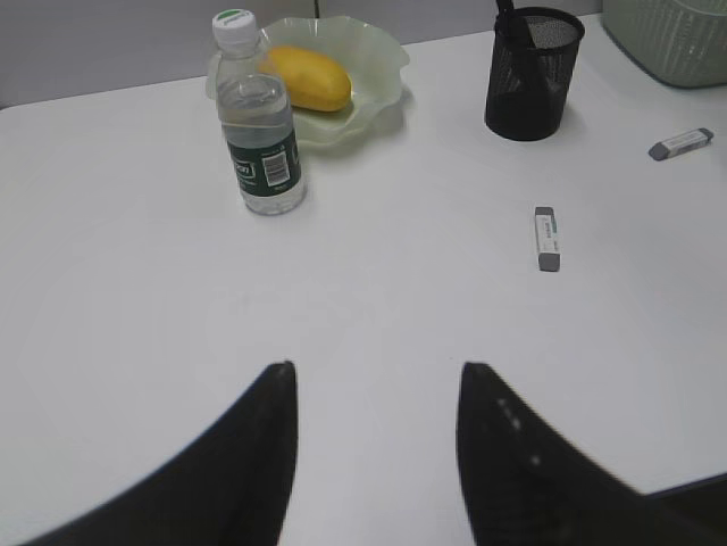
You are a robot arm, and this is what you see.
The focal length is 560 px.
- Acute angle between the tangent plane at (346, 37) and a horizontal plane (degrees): 63
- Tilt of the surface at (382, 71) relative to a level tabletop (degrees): 58
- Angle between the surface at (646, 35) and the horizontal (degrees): 82
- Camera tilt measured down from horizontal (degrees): 49
